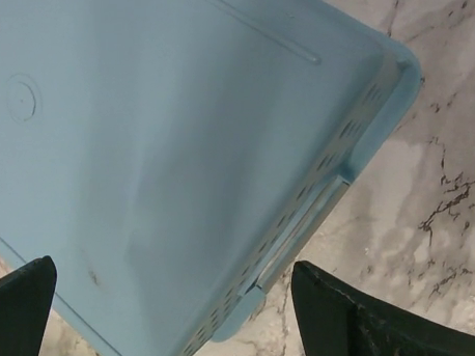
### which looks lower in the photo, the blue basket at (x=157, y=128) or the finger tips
The finger tips are lower in the photo.

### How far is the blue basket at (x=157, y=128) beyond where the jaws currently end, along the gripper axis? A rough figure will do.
About 6cm along the axis.

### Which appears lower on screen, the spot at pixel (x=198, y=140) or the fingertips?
The fingertips are lower in the picture.

